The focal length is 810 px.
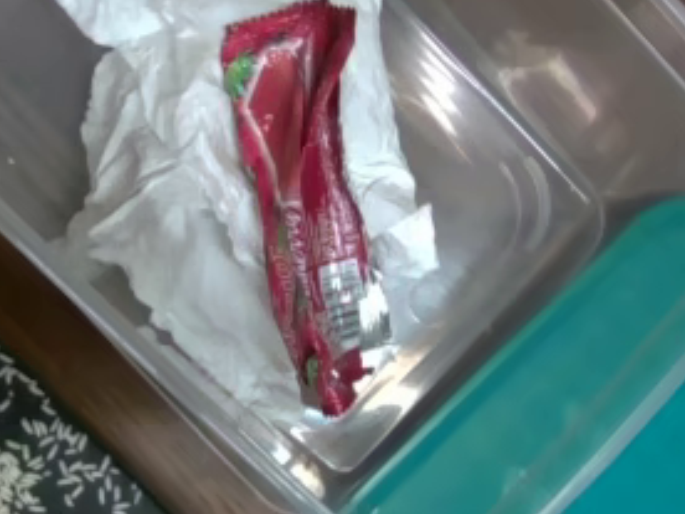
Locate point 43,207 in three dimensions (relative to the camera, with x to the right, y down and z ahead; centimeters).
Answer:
(-11.7, -2.0, 30.1)

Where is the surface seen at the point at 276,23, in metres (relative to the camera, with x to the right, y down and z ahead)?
(-0.023, -0.079, 0.275)

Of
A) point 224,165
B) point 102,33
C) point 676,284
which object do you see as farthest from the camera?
point 676,284

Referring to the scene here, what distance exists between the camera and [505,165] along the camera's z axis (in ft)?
1.163

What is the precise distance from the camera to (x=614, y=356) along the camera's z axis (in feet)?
1.120

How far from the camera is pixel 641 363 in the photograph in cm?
27.2

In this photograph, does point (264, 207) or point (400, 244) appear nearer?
point (264, 207)

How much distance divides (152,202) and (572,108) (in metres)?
0.175

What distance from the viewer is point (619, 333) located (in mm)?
342

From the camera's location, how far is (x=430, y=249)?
30.8 centimetres

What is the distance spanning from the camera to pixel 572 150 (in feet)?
1.161

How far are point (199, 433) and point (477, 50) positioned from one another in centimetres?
19.4

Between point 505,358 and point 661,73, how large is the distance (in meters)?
0.127

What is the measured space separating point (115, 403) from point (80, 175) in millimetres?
92

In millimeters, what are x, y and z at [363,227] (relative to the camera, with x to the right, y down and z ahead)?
(6, -10, 292)

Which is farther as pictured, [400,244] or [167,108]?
[400,244]

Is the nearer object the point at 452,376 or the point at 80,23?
the point at 80,23

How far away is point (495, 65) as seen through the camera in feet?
1.143

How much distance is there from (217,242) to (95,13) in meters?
0.101

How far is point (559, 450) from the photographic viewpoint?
26.5 cm

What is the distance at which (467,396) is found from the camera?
1.137 ft

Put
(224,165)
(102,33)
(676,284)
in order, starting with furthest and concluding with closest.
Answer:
(676,284) > (102,33) > (224,165)

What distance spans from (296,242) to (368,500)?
0.411ft
